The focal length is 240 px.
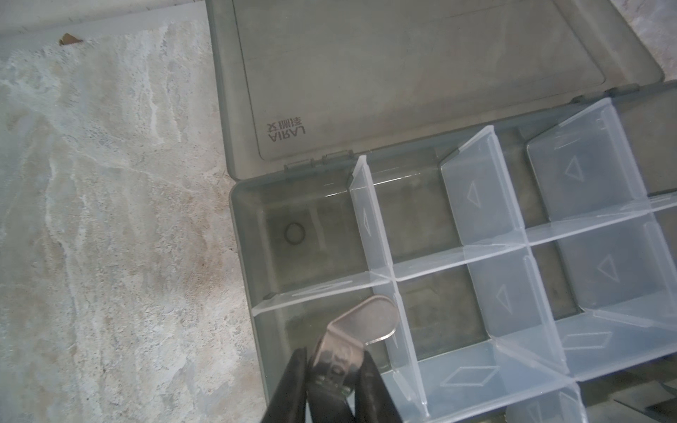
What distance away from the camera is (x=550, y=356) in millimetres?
121

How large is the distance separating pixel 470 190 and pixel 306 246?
4.64 inches

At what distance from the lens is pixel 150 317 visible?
0.170 meters

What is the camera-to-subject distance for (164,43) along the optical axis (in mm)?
198

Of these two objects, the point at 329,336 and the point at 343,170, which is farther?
the point at 343,170

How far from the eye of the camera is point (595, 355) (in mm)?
129

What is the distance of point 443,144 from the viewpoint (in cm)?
14.6

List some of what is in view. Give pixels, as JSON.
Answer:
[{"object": "held wing nut", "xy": [362, 320]}]

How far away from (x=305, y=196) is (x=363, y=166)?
0.201 feet

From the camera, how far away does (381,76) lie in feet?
0.633

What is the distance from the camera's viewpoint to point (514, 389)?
12.0cm

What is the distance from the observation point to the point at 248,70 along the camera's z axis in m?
0.192

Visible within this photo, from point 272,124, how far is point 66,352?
21.2 centimetres

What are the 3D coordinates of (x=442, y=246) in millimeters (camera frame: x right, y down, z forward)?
(87, 15, 177)

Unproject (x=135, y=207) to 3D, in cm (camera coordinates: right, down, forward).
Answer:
(-14.6, -1.3, 18.0)

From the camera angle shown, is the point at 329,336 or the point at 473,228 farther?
the point at 473,228

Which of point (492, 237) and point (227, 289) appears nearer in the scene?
point (492, 237)

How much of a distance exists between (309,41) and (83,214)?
0.714ft
